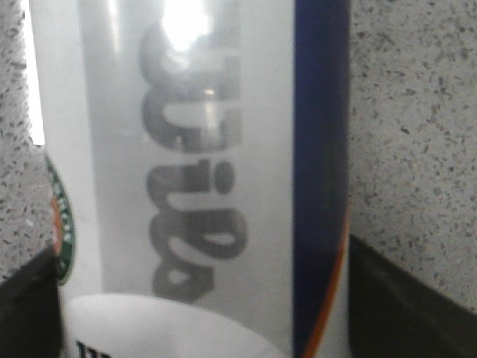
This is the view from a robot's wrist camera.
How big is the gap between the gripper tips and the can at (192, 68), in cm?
The fingertips are 6.4 centimeters from the can at (192, 68).
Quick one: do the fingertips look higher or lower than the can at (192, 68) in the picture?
The fingertips are lower in the picture.
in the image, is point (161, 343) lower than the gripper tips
Yes.
